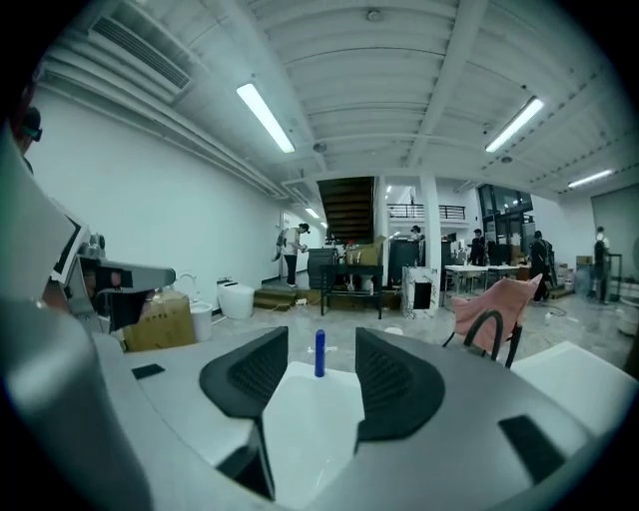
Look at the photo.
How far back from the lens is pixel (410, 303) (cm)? roughly 208.9 cm
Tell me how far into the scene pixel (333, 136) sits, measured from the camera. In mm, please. roughly 2093 mm
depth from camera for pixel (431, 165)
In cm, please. roughly 240.4 cm
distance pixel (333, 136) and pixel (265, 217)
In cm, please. roughly 248.6 cm
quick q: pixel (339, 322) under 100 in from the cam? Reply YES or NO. YES
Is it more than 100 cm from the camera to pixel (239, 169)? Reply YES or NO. YES
